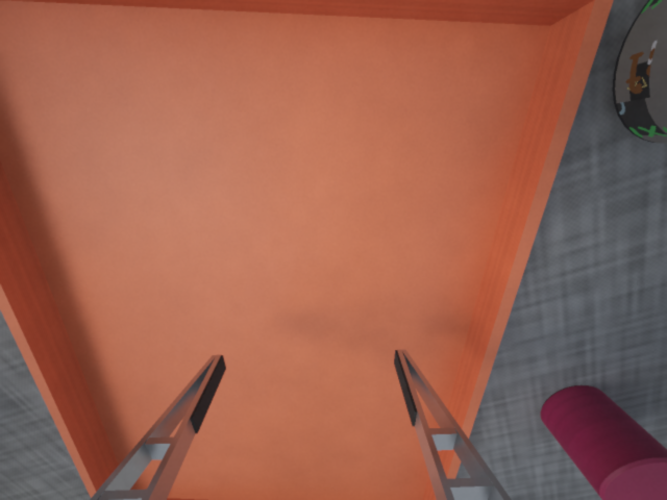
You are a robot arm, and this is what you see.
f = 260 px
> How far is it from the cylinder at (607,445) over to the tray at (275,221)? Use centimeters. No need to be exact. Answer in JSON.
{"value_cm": 17}
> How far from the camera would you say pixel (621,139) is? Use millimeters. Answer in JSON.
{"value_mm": 96}
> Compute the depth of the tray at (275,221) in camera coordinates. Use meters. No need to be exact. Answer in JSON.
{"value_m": 0.11}
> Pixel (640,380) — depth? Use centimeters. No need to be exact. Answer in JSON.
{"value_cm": 14}
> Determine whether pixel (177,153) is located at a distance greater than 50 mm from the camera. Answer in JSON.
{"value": true}
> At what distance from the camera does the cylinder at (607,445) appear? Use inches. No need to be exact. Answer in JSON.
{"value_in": 4}
